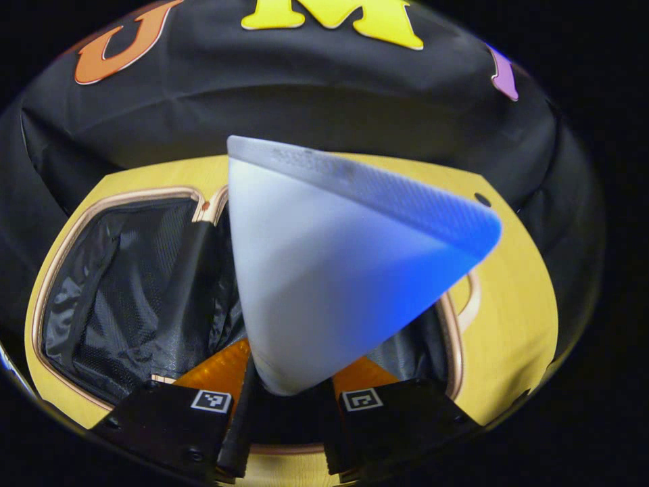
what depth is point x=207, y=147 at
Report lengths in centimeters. About 33 centimeters.
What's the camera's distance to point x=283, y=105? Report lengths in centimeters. About 29 centimeters.
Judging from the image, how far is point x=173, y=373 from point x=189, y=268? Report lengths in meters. About 0.09 meters.
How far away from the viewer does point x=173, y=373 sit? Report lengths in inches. About 3 inches.
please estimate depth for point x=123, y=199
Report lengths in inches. About 7 inches.
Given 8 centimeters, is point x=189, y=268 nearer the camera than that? No.
